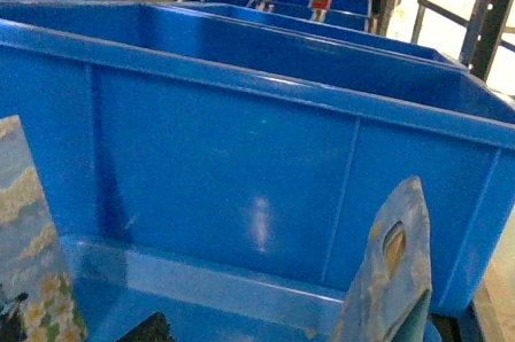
TCP correction for the blue tray at (x=250, y=331) (cm; count left and up as positive): [+6.8, -17.6]
left/right shift for the flower gift bag at (x=15, y=321) (cm; count left as positive): +17.6
the large blue bin at (x=306, y=140) side relative to gripper (left/right): left
fingertips to the blue tray at (x=250, y=331) along approach axis (cm): 18.6
